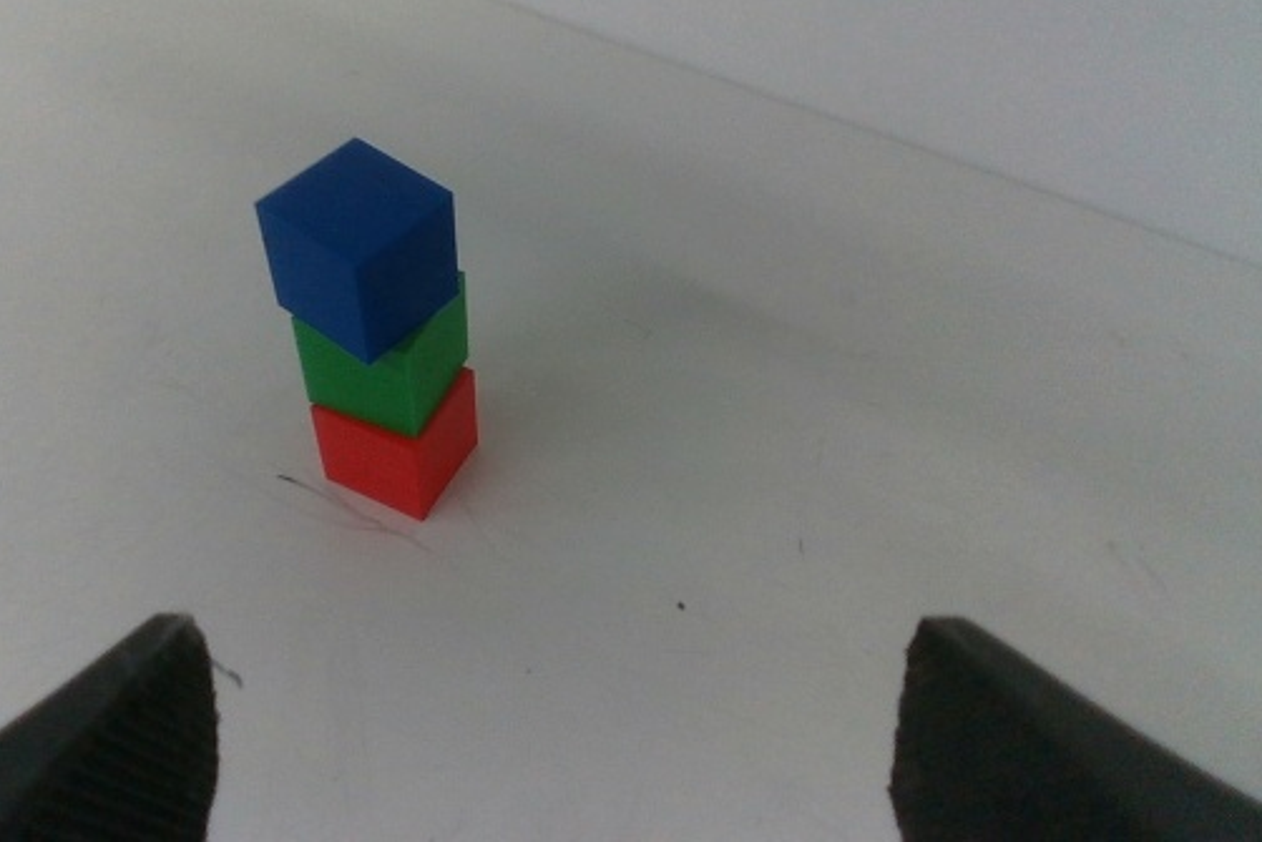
Which of the blue cube at pixel <358, 217> or the red cube at pixel <390, 466> sits with a smaller gap to the image's upper border?
Answer:
The blue cube.
If the green cube at pixel <385, 390> gets towed away from the middle of the image, which side goes first, right or left?
Answer:
Left.
If you scatter-plot the objects' pixel coordinates on matplotlib's default y-up axes without inverting them, which of the blue cube at pixel <358, 217> or the red cube at pixel <390, 466> is plotted lower?
Answer:
The blue cube.
